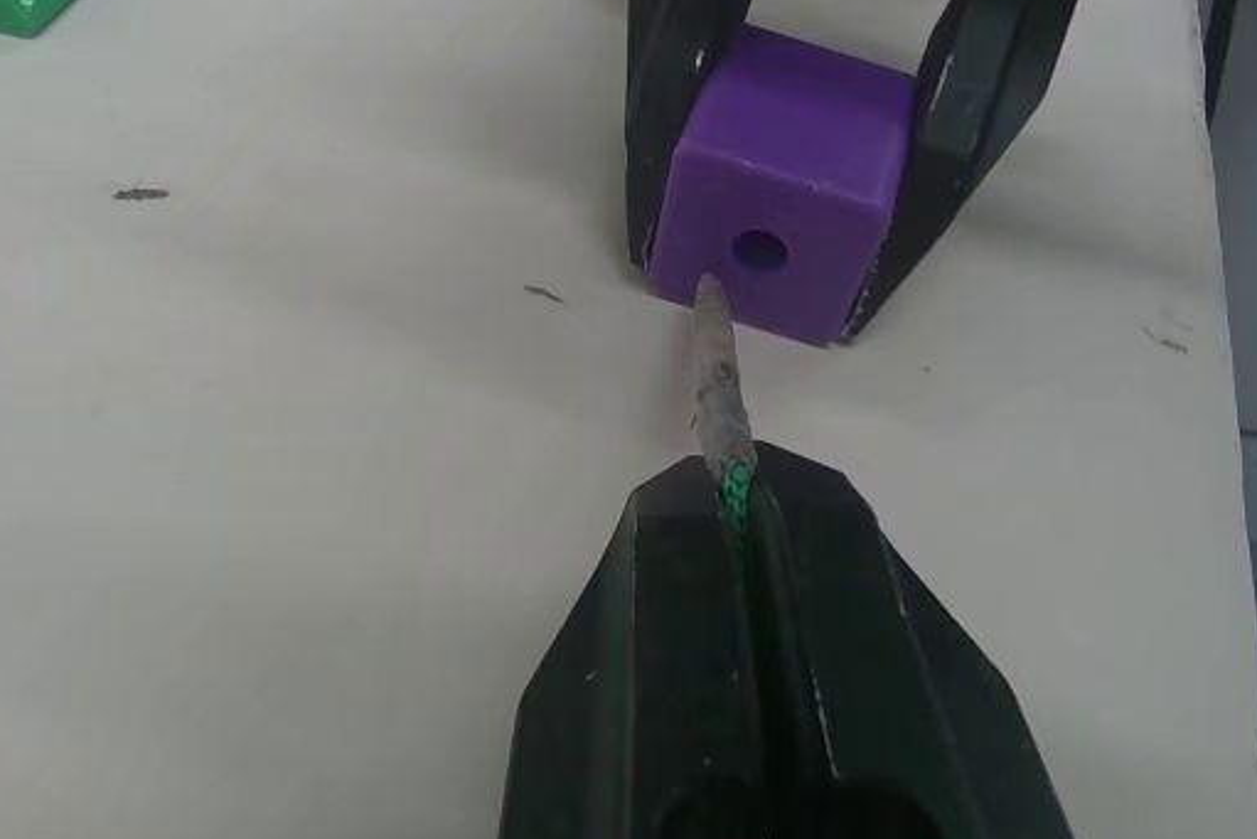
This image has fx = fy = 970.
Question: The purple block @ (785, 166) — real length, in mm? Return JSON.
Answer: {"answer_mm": 41}

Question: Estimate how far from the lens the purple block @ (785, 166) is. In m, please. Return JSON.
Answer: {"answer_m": 0.123}

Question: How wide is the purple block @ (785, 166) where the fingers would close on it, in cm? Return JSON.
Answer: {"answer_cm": 2.9}

